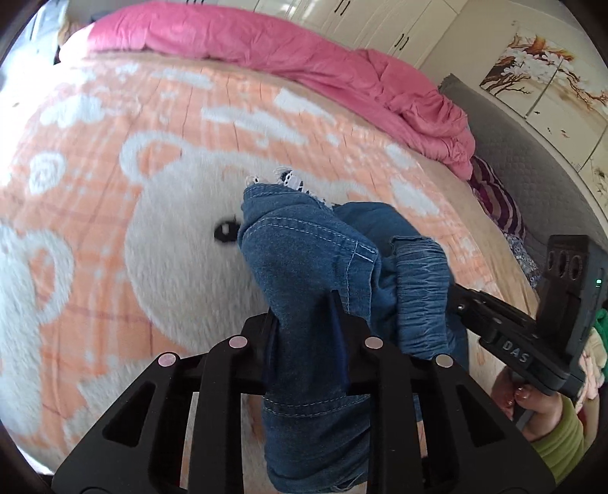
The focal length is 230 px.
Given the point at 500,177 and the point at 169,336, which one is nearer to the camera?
the point at 169,336

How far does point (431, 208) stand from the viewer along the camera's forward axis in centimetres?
44.8

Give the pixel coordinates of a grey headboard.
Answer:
(532, 167)

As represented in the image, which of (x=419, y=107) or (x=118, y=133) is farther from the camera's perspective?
(x=419, y=107)

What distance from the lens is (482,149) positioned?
1177mm

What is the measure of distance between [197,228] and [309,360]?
14.9cm

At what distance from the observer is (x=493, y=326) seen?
0.329 ft

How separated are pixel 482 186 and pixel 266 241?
4.272ft

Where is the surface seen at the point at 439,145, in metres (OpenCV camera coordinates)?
(0.550, -0.393, 0.774)

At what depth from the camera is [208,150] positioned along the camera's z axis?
0.25m

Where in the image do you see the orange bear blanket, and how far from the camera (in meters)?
(114, 227), 0.147 meters

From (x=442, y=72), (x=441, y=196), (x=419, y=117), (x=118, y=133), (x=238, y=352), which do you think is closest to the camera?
(x=238, y=352)

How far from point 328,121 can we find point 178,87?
30.8cm

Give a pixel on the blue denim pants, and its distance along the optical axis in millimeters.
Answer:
(312, 266), 115 millimeters

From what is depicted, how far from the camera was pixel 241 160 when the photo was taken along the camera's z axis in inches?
10.52

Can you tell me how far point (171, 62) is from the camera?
38.6 centimetres

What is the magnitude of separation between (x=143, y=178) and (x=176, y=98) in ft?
0.69

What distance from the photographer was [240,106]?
0.35m

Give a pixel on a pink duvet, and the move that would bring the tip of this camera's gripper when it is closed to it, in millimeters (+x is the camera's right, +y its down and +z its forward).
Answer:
[304,60], offset (2, -603, 442)

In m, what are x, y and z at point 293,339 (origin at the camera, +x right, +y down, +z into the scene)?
(-0.004, 0.042, 0.096)

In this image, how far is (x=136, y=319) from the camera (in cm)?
12.1
